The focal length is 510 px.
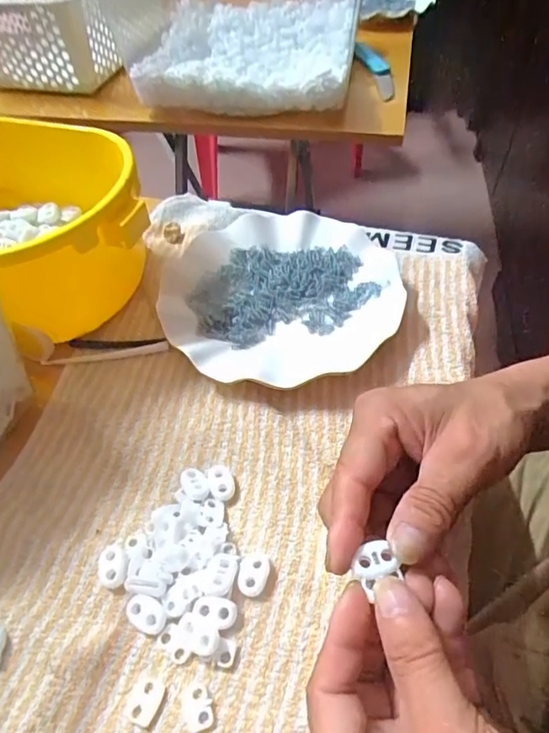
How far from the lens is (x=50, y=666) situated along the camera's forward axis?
25.1 centimetres

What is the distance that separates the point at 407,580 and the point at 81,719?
0.17 metres

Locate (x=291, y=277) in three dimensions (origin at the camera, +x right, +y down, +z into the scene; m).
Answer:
(0.014, -0.072, 0.410)

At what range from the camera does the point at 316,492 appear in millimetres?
303

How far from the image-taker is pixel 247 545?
28.6 cm

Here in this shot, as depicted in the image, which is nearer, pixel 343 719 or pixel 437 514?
pixel 343 719

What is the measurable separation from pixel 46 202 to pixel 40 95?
0.34 metres

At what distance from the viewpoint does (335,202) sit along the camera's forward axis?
1.62 meters

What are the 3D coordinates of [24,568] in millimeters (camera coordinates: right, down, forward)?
(-140, 113, 284)

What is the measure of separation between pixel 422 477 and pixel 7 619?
226 mm

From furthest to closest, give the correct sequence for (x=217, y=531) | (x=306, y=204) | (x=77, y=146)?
(x=306, y=204) → (x=77, y=146) → (x=217, y=531)

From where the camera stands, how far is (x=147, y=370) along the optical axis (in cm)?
37.3

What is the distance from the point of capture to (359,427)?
24.8 centimetres

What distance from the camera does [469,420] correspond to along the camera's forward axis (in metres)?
0.24

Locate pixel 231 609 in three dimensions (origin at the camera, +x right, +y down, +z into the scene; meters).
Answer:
(-0.022, 0.125, 0.260)

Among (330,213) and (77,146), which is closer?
(77,146)

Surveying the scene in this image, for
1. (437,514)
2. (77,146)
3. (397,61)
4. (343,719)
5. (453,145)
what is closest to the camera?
(343,719)

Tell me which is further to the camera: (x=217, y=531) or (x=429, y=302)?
(x=429, y=302)

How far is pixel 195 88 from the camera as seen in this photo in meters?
0.60

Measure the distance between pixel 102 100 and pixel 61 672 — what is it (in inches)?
27.90

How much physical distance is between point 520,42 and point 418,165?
20.36 inches

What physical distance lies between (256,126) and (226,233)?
256 millimetres

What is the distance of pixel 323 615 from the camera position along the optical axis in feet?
0.86
